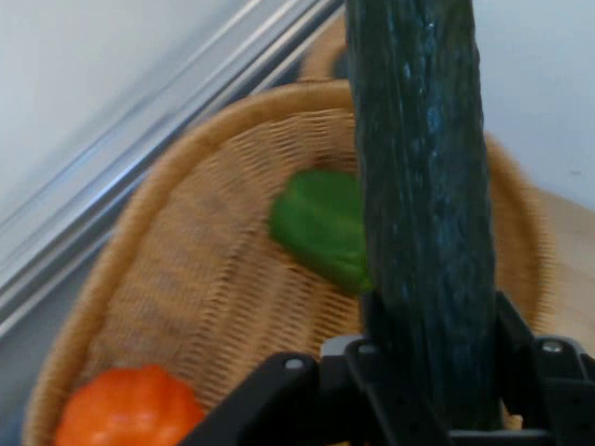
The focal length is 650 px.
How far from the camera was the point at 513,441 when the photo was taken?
0.108 meters

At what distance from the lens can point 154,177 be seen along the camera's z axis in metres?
0.432

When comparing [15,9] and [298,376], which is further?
[15,9]

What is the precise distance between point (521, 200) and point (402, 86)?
10.21 inches

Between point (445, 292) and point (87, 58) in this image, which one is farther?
point (87, 58)

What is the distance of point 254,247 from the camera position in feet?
1.542

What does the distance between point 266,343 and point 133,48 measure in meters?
0.301

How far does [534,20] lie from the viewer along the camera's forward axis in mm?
545

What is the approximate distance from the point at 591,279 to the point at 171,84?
39.1 cm

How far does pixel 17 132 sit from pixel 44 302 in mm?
150

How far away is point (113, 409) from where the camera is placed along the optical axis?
1.172 ft

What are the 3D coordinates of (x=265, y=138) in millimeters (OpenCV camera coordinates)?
(-23, -60, 461)

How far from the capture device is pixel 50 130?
57.2cm

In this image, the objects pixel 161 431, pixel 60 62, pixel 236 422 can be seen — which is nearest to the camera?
pixel 236 422

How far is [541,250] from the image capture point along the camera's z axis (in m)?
0.368

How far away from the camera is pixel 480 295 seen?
6.00 inches

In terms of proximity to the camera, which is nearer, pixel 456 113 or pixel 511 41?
pixel 456 113

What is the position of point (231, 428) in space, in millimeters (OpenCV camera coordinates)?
(-11, 36, 114)

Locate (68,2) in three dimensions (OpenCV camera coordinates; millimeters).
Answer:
(-177, -171, 512)

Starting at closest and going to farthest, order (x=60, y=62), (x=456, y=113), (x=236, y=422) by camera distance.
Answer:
(x=236, y=422), (x=456, y=113), (x=60, y=62)

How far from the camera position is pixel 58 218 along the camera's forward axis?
56.3cm

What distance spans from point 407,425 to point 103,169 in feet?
1.674
